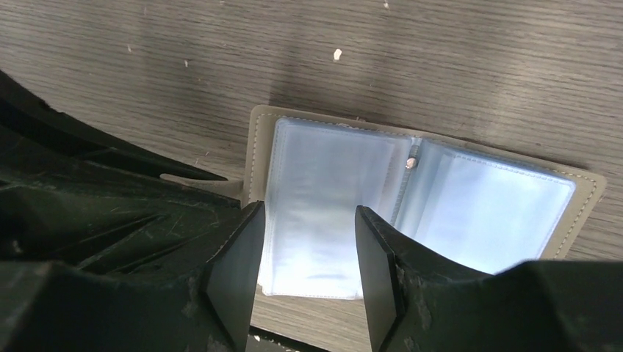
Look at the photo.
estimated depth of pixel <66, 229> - 11 centimetres
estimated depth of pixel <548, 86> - 13 centimetres
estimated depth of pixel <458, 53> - 14 centimetres
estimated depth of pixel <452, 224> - 15 centimetres
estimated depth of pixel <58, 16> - 17 centimetres
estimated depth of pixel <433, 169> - 15 centimetres
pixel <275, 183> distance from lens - 15 centimetres
